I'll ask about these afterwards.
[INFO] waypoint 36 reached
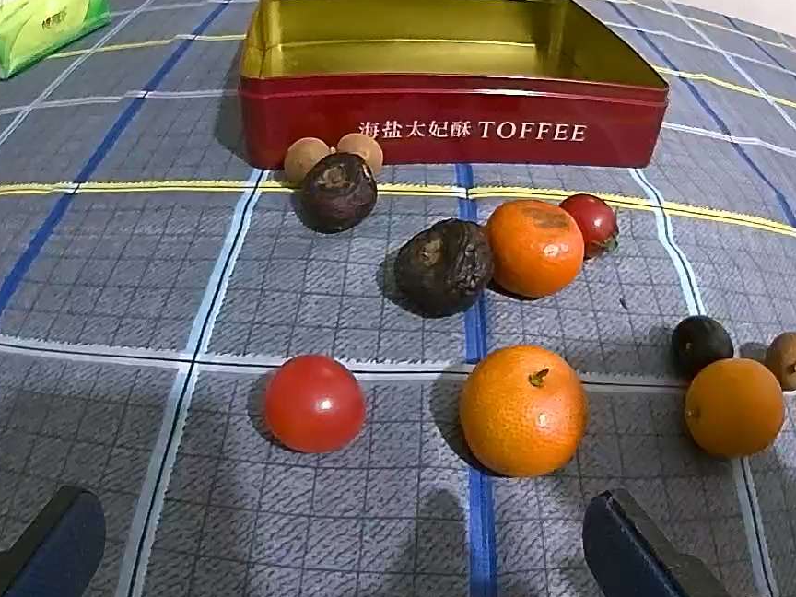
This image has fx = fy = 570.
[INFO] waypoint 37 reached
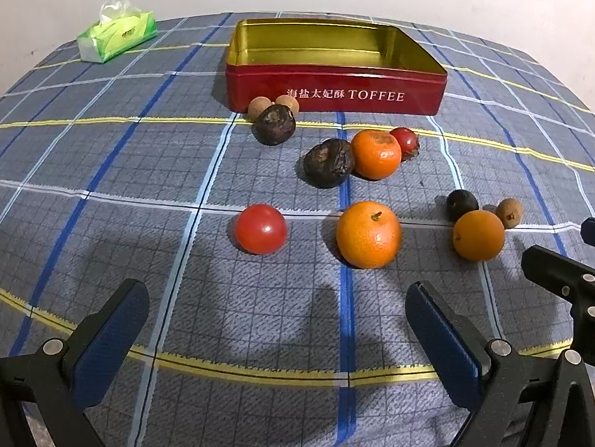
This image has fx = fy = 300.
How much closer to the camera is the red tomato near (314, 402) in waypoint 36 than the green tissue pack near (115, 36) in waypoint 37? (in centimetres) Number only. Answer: 25.6
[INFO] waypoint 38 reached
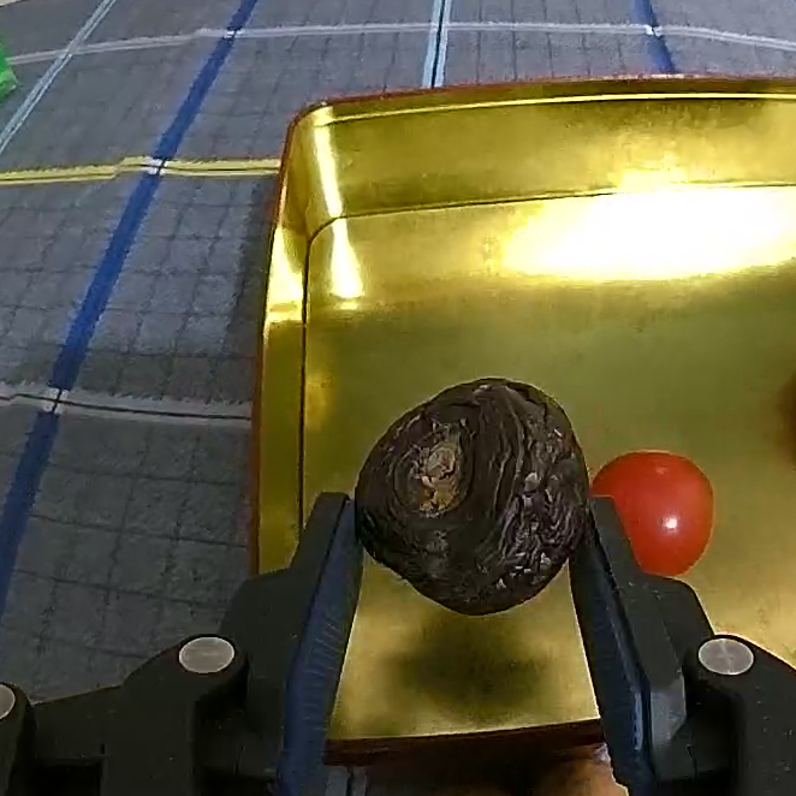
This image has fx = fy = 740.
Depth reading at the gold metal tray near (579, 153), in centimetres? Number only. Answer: 23.8
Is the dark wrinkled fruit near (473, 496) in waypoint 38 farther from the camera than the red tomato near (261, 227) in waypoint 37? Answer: no
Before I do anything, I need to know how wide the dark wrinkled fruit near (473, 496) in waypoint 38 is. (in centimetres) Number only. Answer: 3.6
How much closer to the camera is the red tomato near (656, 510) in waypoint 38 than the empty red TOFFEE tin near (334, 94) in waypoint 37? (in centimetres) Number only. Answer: 13.1
